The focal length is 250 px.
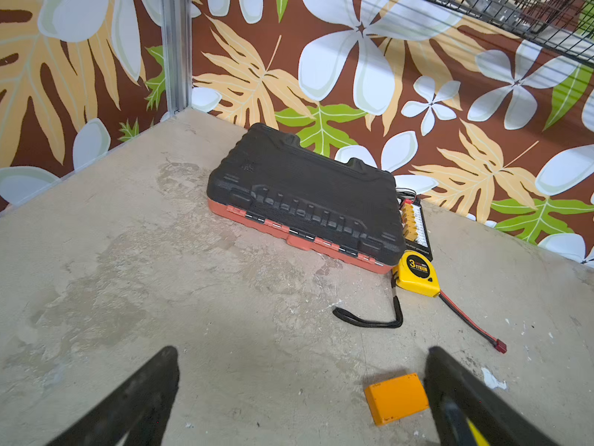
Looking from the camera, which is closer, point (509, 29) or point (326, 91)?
point (509, 29)

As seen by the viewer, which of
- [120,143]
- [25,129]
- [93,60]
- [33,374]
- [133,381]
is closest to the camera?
[133,381]

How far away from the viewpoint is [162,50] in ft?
1.571

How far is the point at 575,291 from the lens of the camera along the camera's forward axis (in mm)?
452

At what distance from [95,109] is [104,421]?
46.3cm

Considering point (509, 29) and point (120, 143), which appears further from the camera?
point (120, 143)

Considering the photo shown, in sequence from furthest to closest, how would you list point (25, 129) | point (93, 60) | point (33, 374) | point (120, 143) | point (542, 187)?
point (542, 187)
point (120, 143)
point (93, 60)
point (25, 129)
point (33, 374)

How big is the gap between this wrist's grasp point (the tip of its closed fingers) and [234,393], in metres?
0.158

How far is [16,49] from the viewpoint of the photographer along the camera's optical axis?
271mm

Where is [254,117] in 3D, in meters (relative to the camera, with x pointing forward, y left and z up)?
(0.555, 0.094, 0.219)

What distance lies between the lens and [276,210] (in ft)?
1.015

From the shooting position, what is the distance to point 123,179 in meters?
0.344

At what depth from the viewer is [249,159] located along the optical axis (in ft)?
1.160

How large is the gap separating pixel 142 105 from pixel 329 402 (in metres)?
0.540

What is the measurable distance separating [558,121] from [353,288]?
1.533 ft

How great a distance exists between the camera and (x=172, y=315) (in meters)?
0.245

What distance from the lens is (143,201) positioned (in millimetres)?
329

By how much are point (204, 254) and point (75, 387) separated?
0.145 metres

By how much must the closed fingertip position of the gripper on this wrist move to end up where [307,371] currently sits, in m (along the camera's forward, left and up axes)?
(0.148, -0.009, -0.084)

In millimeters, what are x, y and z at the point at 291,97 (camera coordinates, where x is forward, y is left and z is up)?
(512, 10, 240)

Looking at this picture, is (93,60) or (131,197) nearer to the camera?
(131,197)

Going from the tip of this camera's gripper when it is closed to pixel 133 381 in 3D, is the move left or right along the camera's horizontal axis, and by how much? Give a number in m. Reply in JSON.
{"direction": "left", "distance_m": 0.049}

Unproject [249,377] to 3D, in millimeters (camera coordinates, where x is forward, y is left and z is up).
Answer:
(228, 42, -129)

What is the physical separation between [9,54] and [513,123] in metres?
0.718

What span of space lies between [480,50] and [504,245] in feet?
1.119

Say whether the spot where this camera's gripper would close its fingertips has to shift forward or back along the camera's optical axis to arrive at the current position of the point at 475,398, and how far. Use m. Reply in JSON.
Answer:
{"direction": "back", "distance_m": 0.026}

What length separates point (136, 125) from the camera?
1.577ft
